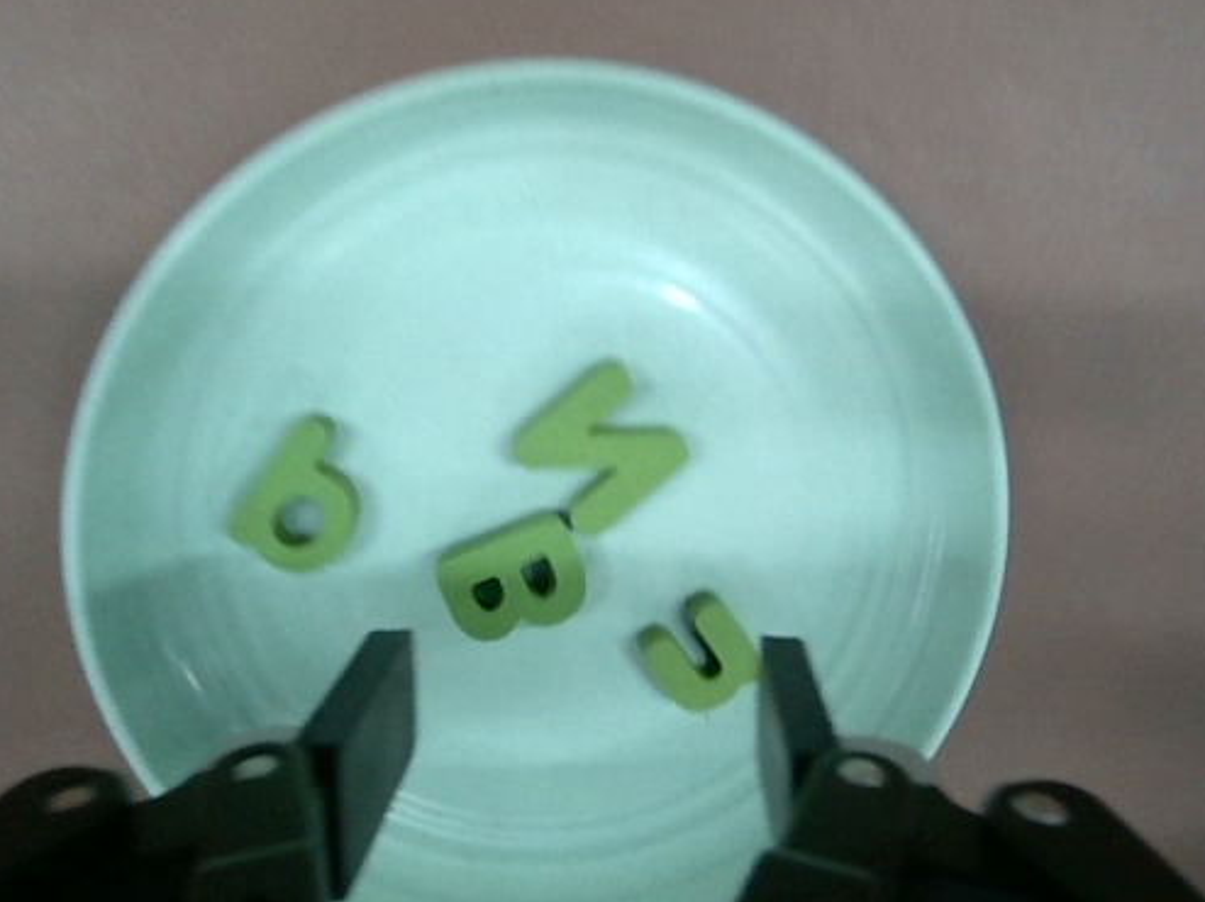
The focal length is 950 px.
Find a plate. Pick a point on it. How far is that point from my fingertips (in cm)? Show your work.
Where the fingertips would meet: pixel (585, 706), depth ~ 16.4 cm
Plate: pixel (471, 240), depth ~ 20.6 cm
Ahead = object depth - fingertip depth = 20.6 - 16.4 = 4.2 cm
Right of the fingertips ~ -2.7 cm
Down from the fingertips ~ -8.6 cm
Distance = sqrt(ahead**2 + right**2 + down**2) = sqrt(4.2**2 + (-2.7)**2 + (-8.6)**2) = 9.9 cm
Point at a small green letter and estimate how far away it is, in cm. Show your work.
Pixel: (298, 515)
Edges: (267, 469), (354, 527)
Apparent size = sqrt((354 - 267)**2 + (527 - 469)**2) = 105 px
True size ~ 2.2 cm
Distance from the camera = focal length * true size / apparent size = 950 * 2.2 / 105 = 19.9 cm
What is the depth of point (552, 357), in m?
0.213
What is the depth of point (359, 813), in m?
0.131
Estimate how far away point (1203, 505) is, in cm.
24.4
